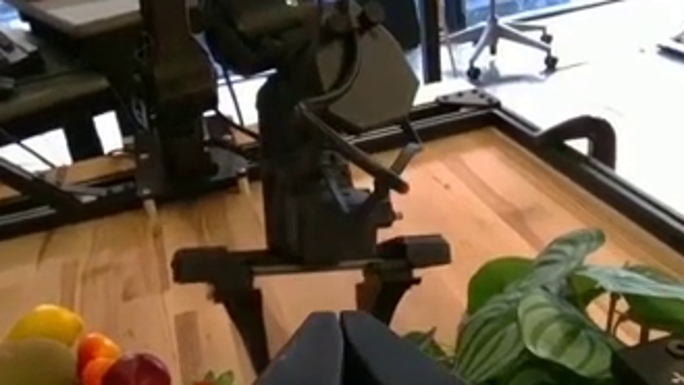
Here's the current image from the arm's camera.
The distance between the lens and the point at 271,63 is 422 millimeters.
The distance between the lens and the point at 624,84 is 3135 millimeters.
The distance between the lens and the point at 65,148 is 1027 millimeters.
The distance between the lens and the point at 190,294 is 582 millimeters.
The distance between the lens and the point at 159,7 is 644 millimeters.
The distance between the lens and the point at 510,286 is 351 millimeters.
